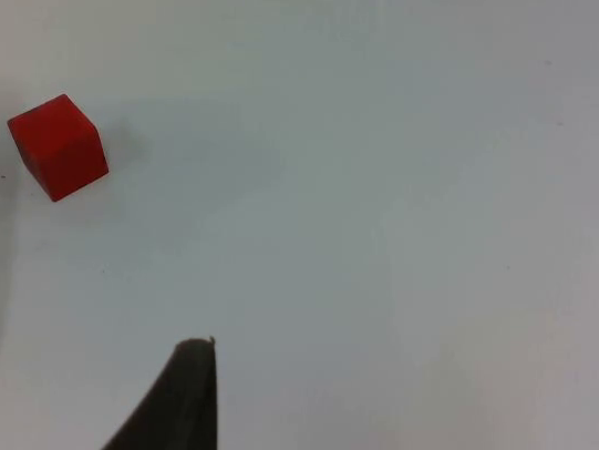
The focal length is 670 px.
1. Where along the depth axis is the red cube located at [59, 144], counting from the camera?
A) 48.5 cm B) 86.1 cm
A
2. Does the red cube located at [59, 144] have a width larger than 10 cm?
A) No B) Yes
A
